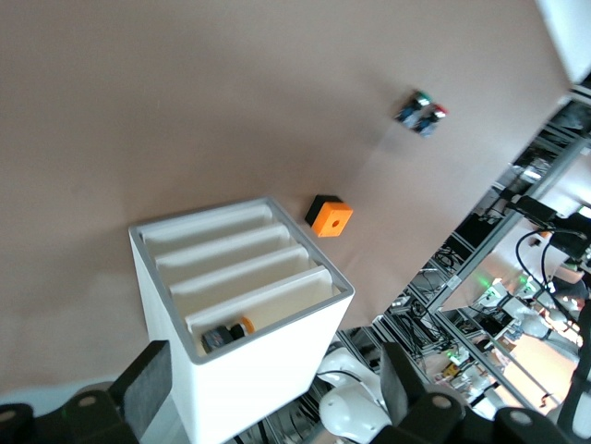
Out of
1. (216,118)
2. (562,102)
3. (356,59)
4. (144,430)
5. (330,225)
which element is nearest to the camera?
(144,430)

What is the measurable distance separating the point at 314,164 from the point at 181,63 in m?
0.356

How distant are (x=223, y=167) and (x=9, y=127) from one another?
310 millimetres

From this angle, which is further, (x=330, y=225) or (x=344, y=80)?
(x=330, y=225)

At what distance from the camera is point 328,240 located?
100.7 cm

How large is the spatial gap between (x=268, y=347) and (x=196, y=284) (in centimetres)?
14.8

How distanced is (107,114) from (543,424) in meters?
0.555

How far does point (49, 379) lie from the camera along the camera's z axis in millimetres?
752

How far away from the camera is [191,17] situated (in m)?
0.472

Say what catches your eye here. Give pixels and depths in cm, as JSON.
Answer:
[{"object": "cabinet", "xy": [269, 389], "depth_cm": 64.9}]

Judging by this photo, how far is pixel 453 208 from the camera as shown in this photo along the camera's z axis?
1350mm

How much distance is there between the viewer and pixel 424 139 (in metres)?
0.951

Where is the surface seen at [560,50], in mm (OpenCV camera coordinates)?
(771, -515, 1044)

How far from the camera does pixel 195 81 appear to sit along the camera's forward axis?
52.9 centimetres

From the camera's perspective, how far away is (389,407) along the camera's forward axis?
5.28 inches

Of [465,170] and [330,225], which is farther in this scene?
[465,170]

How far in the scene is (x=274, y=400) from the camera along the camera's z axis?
0.699 m

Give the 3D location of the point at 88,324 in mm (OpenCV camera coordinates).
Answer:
(-423, 198, 715)
